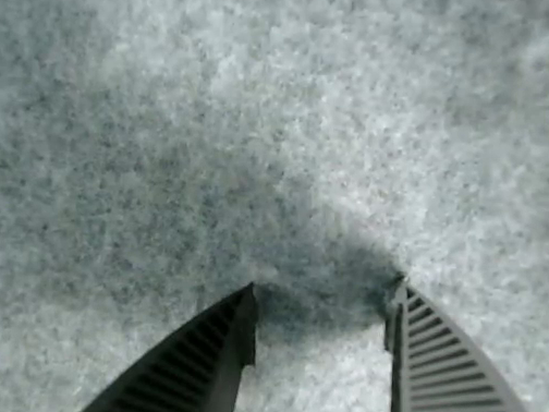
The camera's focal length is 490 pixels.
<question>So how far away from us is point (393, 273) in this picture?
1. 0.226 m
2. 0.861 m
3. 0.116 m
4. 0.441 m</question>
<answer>3. 0.116 m</answer>
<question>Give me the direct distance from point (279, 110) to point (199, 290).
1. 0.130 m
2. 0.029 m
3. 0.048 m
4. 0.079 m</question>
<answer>3. 0.048 m</answer>
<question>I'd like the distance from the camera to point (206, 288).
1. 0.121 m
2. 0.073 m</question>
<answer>1. 0.121 m</answer>
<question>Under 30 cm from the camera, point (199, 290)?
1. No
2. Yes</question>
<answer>2. Yes</answer>
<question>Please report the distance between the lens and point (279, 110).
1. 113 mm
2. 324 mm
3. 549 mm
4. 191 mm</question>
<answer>1. 113 mm</answer>
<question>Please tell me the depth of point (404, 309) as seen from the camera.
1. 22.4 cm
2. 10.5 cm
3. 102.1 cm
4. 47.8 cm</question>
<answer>2. 10.5 cm</answer>
